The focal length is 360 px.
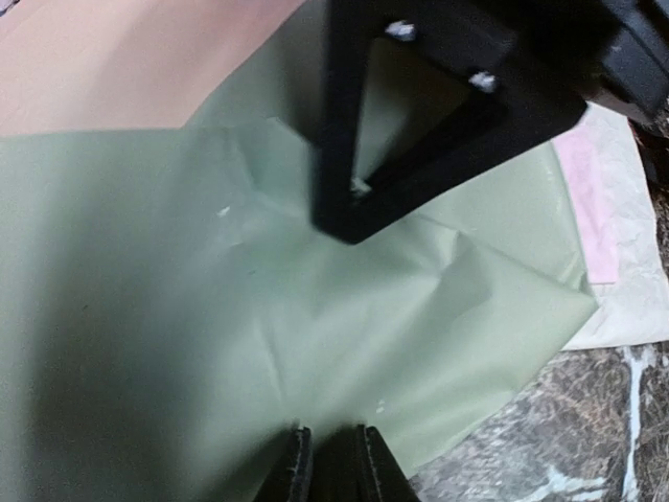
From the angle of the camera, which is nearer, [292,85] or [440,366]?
[440,366]

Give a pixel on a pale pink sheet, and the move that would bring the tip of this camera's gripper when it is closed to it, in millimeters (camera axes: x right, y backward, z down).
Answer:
(582, 204), offset (99, -23, -73)

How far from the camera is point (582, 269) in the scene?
0.107m

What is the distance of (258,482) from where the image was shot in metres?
0.087

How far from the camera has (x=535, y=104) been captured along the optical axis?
0.063m

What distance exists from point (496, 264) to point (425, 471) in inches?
2.73

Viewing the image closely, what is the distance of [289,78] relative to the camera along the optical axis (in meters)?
0.134

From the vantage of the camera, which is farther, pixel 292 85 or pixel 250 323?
pixel 292 85

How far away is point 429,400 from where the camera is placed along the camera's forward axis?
0.311ft

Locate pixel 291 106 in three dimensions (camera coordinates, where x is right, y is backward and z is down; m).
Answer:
(-0.013, -0.128, -0.056)

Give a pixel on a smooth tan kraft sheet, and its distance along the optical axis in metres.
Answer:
[115, 63], 0.152 metres

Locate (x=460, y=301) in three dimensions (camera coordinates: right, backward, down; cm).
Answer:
(4.1, -10.4, 1.5)

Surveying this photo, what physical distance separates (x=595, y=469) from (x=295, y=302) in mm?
125

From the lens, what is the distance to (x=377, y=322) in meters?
0.102

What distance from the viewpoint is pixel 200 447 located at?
8.8cm

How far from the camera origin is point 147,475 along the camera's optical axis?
3.24 inches

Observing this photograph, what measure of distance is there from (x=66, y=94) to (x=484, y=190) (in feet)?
0.691

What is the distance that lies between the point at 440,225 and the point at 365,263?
0.029 metres
